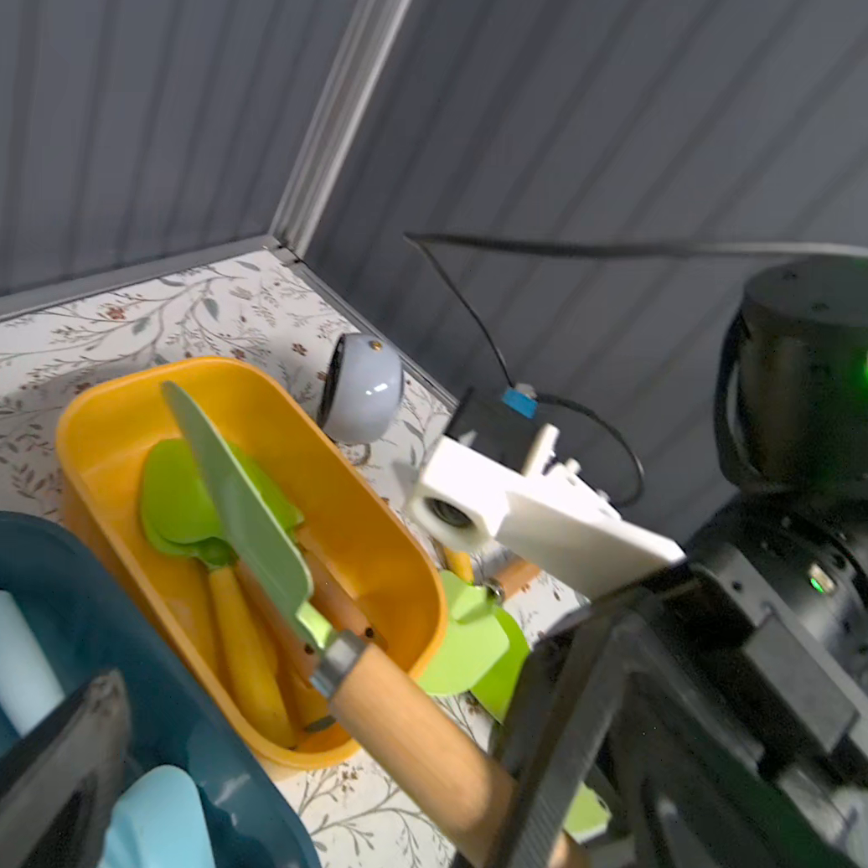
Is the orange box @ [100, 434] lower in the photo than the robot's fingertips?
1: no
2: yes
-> 1
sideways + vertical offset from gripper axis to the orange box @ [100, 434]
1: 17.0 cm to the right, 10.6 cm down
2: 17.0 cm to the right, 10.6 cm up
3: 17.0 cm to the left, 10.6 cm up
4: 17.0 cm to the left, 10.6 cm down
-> 4
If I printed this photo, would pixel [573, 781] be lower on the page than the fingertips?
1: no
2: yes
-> 2
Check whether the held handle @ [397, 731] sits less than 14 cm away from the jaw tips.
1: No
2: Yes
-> 2
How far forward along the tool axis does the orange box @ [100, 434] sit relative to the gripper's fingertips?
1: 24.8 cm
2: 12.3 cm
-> 1
